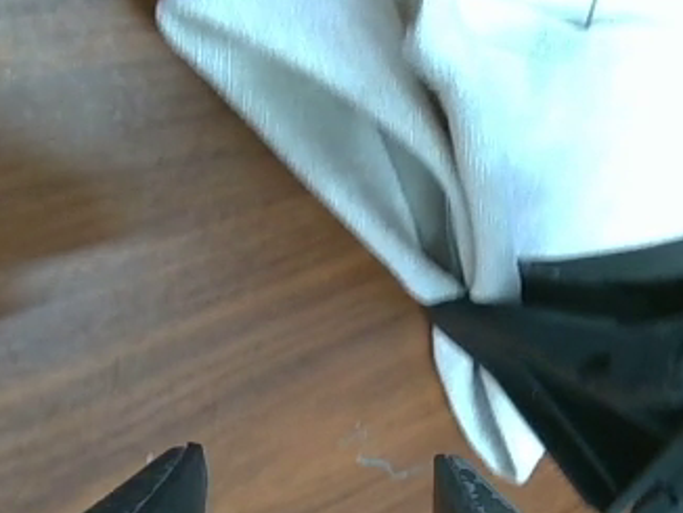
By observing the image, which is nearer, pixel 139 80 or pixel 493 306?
pixel 139 80

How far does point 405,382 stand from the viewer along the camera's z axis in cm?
26.6

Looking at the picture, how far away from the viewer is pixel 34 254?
0.555ft

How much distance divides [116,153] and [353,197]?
0.058m

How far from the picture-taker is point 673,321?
166mm

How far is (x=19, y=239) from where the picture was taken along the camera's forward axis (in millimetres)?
166

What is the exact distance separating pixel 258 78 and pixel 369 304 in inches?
3.38

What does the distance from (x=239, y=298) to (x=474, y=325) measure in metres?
0.065

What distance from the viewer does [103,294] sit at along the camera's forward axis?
0.600ft

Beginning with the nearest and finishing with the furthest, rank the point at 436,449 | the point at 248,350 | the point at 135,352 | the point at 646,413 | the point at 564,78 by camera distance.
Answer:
the point at 646,413
the point at 135,352
the point at 248,350
the point at 564,78
the point at 436,449

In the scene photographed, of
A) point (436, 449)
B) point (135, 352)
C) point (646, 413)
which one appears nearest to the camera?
point (646, 413)

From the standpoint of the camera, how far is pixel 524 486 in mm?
357

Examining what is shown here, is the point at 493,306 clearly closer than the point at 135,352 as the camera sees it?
No

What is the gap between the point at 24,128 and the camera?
158mm

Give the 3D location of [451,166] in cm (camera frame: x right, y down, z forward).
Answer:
(2.7, -2.2, 20.3)

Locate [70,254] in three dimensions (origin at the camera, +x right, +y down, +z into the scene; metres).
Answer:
(-0.057, 0.000, 0.174)

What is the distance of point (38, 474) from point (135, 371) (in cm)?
3.3

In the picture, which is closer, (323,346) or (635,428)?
(635,428)

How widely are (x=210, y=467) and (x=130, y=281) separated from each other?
0.068m

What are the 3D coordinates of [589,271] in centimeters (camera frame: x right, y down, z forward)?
(6.4, 0.4, 20.9)

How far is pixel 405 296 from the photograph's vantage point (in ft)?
0.815

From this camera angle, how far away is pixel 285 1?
0.557 ft

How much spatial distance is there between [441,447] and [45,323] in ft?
0.548
